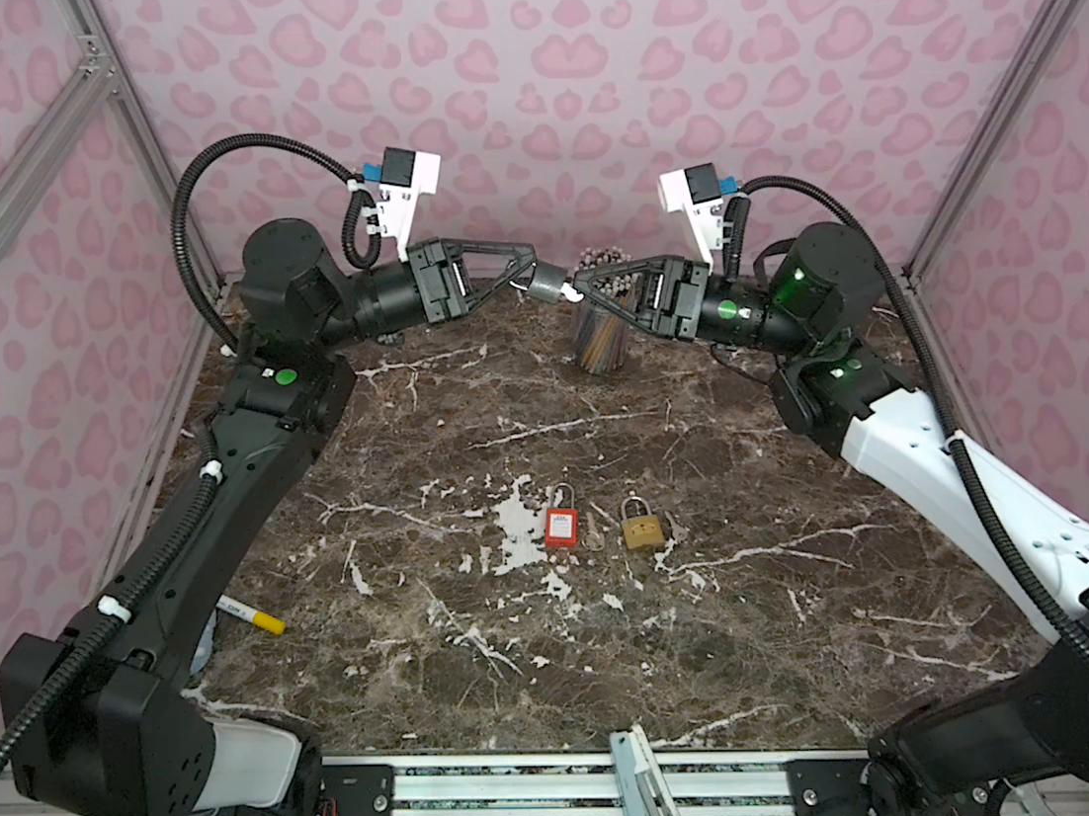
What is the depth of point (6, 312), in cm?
80.9
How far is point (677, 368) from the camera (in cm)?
111.1
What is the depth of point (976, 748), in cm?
56.2
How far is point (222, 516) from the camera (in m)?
0.47
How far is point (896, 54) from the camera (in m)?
0.98
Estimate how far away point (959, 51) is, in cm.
97.7
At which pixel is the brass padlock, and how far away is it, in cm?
(642, 530), 92.9 cm
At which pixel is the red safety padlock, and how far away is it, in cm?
(563, 528), 92.6 cm
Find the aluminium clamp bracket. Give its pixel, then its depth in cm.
(647, 805), 72.7 cm
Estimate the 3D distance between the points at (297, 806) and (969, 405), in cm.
103.4
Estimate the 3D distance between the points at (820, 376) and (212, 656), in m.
0.72
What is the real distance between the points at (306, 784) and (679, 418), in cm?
63.8
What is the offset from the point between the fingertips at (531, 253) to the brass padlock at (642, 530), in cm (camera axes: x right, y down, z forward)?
14.2, 31.3, 30.4
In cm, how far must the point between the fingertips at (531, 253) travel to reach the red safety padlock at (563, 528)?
43.4
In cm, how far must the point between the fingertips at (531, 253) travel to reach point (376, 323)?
14.1
